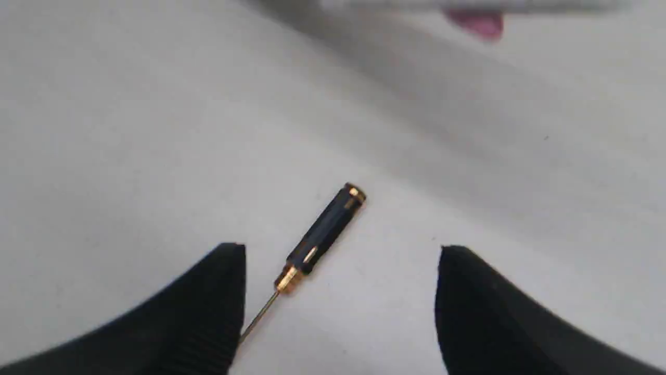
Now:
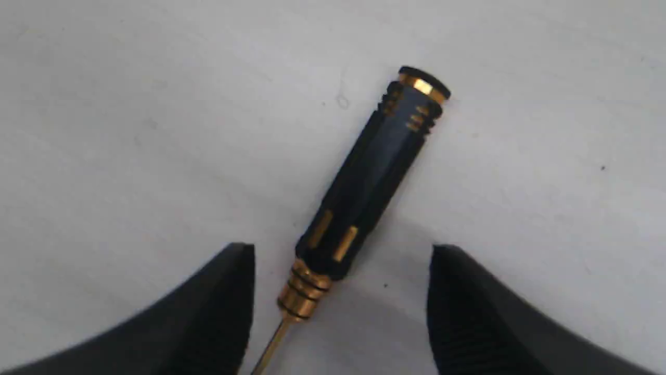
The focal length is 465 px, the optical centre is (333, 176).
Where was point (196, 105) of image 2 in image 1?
[250, 190]
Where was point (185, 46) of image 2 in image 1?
[250, 164]
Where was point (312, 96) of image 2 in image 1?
[305, 192]
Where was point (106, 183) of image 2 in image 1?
[198, 222]
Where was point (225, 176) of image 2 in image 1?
[258, 225]
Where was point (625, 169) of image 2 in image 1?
[440, 240]
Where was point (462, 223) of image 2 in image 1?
[366, 257]
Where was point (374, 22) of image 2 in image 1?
[338, 164]
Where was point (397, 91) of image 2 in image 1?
[342, 192]
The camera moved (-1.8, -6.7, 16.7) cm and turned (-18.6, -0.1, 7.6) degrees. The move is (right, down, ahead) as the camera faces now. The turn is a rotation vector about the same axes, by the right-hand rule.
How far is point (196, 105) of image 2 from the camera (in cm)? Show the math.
Same point in image 1: (250, 190)
Lens distortion: small
With the camera's turn undone = (250, 190) rotated by (18.6, 0.1, -7.6) degrees = (240, 47)
Disparity in y = 47 − 105 = -58 px
Pixels from centre = 47 − 176 = -129 px
Depth = (focal length × move down − pixels from centre × move ahead) / disparity = (465 × (-6.7) − (-129) × 16.7) / (-58) = (-3115.5 − (-2154.3)) / (-58) = -961.2 / (-58) = 16.6 cm
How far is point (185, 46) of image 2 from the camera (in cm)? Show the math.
Same point in image 1: (250, 164)
Lens distortion: small
With the camera's turn undone = (250, 164) rotated by (18.6, 0.1, -7.6) degrees = (235, 19)
Disparity in x = 235 − 185 = 50 px
Pixels from centre = 235 − 333 = -98 px
Depth = (focal length × move right − pixels from centre × move ahead) / disparity = (465 × (-1.8) − (-98) × 16.7) / 50 = (-837 − (-1636.6)) / 50 = 799.6 / 50 = 16.0 cm
